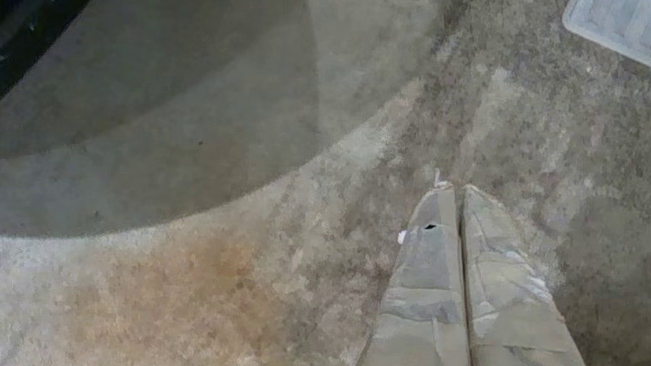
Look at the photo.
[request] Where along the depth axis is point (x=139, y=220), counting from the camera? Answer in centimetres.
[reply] 65.9
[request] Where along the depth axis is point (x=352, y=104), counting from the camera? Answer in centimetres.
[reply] 64.0
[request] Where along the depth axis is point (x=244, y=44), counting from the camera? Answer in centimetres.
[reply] 67.6
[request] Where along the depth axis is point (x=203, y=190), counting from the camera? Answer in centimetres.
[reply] 65.2
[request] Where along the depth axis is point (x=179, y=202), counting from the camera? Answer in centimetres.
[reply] 65.4
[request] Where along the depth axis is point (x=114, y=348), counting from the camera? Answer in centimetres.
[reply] 63.8
